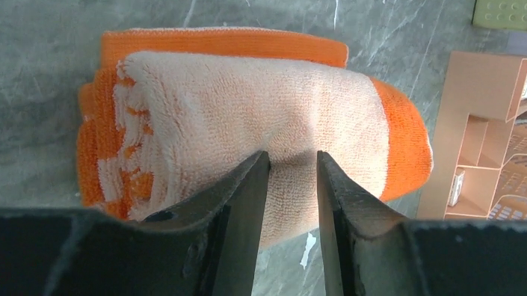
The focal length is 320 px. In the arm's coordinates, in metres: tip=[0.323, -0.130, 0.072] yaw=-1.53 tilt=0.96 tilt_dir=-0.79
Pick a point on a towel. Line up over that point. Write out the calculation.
Towel: at (199, 97)
Where the gripper would land: (288, 155)
Offset right in the picture ~ -0.034 m
Offset up in the picture ~ 0.030 m
Picture right, in the arm's axes = (cos(yaw), sin(yaw)) = (cos(-1.53), sin(-1.53)) = (0.041, -0.999)
Picture up, in the arm's axes = (-sin(yaw), cos(yaw)) = (0.999, 0.041)
Move = offset right * picture right + offset up * picture up = -0.034 * (0.041, -0.999) + 0.030 * (0.999, 0.041) = (0.029, 0.035) m
Goal = tip + move = (0.323, -0.130) + (0.029, 0.035) = (0.352, -0.095) m
Distance to move = sqrt(0.029**2 + 0.035**2) = 0.045 m
Lined up to begin with (within 0.02 m)? 0.045 >= 0.02, so no
